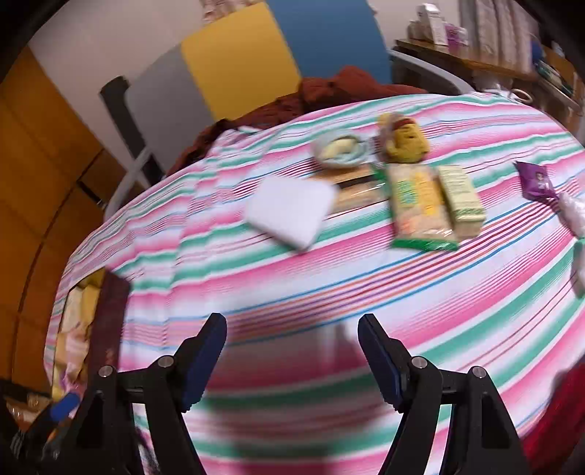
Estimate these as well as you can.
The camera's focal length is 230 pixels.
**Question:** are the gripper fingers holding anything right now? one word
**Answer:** No

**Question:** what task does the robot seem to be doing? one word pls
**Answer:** Picking

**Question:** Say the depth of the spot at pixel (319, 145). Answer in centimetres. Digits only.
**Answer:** 20.7

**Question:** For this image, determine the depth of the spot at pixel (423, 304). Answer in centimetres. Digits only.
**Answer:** 14.6

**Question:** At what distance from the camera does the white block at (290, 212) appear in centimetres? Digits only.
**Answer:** 19.0

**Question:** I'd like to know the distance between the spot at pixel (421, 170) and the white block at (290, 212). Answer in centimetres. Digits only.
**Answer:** 14.1

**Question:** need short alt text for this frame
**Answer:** Gripper above small packages on striped fabric

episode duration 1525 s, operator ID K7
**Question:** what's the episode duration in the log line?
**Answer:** The episode duration is 1525 s.

